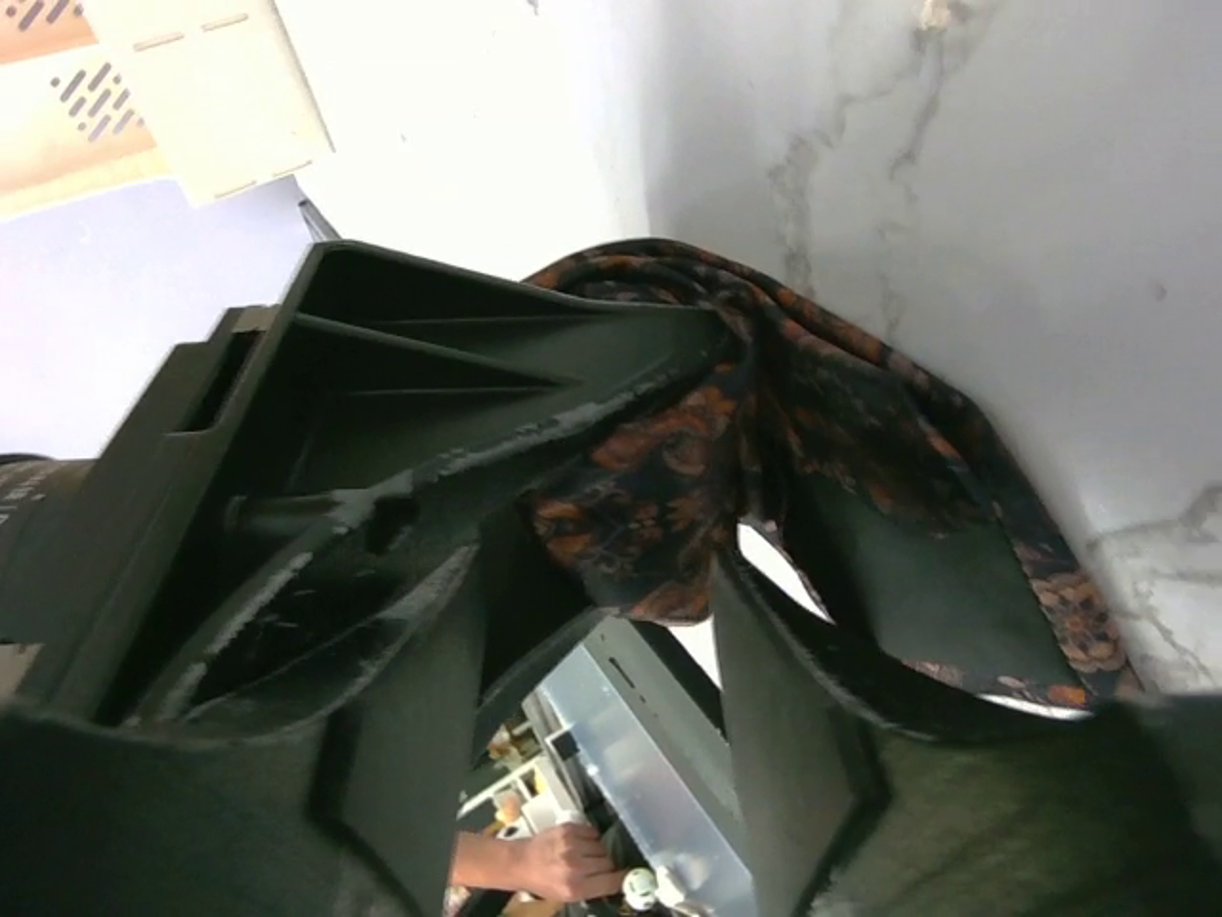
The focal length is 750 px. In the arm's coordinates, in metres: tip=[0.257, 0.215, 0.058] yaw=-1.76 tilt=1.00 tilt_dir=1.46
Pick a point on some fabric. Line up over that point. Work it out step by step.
Fabric: at (812, 392)
Going straight down, the gripper lands at: (607, 559)
Offset right in the picture ≈ 0.006 m
Offset up in the picture ≈ 0.030 m
Picture right, in the arm's axes = (cos(yaw), sin(yaw)) = (cos(-1.76), sin(-1.76)) = (-0.188, -0.982)
Picture up, in the arm's axes = (-sin(yaw), cos(yaw)) = (0.982, -0.188)
Move = offset right × picture right + offset up × picture up = 0.006 × (-0.188, -0.982) + 0.030 × (0.982, -0.188) = (0.028, -0.012) m
Goal = tip + move = (0.257, 0.215) + (0.028, -0.012) = (0.285, 0.203) m
Distance to move = √(0.028² + (-0.012)²) = 0.030 m
Lined up before moving (within 0.02 m)? 0.030 ≥ 0.02, so no
